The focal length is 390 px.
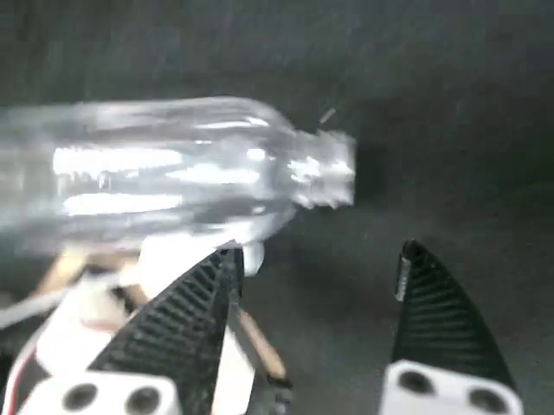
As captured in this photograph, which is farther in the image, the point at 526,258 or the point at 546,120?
the point at 526,258

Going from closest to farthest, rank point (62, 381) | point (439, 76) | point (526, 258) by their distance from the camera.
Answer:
point (62, 381) < point (439, 76) < point (526, 258)

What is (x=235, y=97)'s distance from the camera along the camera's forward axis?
118 millimetres

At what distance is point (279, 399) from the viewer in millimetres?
207

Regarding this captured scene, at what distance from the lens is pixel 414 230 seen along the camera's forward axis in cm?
13.3

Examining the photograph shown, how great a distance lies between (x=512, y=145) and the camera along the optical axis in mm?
111

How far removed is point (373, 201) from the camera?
0.425 feet

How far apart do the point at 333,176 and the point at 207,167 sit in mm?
42

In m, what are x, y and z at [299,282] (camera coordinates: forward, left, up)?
(0.158, -0.011, -0.032)

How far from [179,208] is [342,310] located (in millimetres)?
78

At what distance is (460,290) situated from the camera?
0.104 metres

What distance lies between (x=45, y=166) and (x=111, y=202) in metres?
0.027

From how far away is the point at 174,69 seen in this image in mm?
116

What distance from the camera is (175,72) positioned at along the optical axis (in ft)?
0.382

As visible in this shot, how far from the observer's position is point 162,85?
0.120 meters

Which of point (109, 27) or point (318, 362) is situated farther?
point (318, 362)

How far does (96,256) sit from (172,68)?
0.324 ft

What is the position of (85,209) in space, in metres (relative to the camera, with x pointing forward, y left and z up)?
(0.153, 0.072, -0.002)

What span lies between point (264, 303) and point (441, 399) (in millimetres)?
103

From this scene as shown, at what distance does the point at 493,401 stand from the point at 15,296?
22.1 cm

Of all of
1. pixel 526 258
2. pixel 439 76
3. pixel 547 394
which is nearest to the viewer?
pixel 439 76

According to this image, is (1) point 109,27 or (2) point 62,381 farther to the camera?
(1) point 109,27

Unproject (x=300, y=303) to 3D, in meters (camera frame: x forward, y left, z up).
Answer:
(0.164, -0.012, -0.041)
